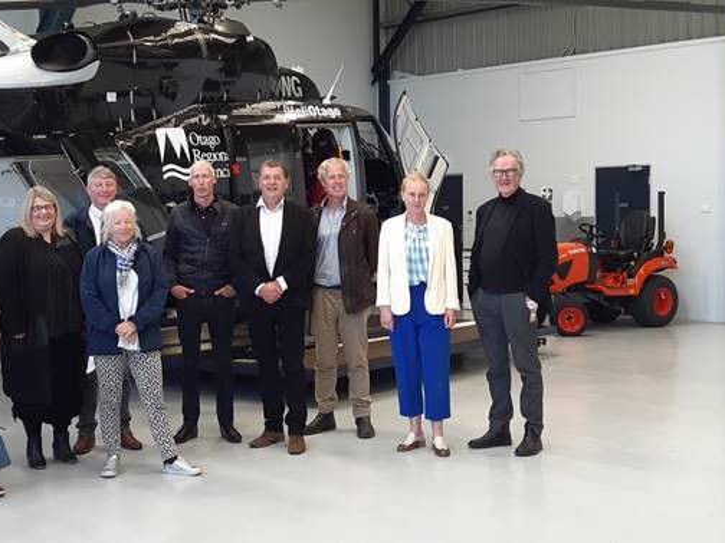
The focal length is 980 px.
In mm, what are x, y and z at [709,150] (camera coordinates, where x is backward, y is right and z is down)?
(-11688, 4067, -1425)

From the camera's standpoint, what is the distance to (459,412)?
20.7 feet

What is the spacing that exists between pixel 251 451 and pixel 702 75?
8528 millimetres

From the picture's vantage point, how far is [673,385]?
7269 millimetres

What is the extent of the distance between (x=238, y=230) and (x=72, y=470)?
1514 millimetres

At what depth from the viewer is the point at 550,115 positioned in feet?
42.5

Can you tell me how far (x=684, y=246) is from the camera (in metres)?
12.0

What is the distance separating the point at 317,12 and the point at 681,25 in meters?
5.10

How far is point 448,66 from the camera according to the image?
47.8 feet

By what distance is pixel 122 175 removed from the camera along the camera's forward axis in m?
6.54

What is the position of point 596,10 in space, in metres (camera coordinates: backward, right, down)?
(-12.86, 3.02, -3.38)

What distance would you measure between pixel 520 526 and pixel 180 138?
12.6ft

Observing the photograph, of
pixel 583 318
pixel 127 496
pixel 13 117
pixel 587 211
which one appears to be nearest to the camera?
pixel 127 496

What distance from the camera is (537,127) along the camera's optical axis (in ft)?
43.0

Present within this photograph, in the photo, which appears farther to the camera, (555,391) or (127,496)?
(555,391)

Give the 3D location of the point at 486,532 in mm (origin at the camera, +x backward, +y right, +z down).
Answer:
(-3974, 500, 1050)

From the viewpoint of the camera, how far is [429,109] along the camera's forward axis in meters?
14.4

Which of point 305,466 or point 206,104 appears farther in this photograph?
point 206,104

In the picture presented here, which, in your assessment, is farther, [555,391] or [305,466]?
[555,391]

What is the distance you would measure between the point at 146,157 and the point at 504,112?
777 centimetres

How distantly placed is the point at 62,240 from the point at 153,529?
1651 mm

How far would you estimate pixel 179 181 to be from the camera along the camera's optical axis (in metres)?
6.71

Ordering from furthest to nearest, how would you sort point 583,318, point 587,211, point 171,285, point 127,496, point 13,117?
1. point 587,211
2. point 583,318
3. point 13,117
4. point 171,285
5. point 127,496
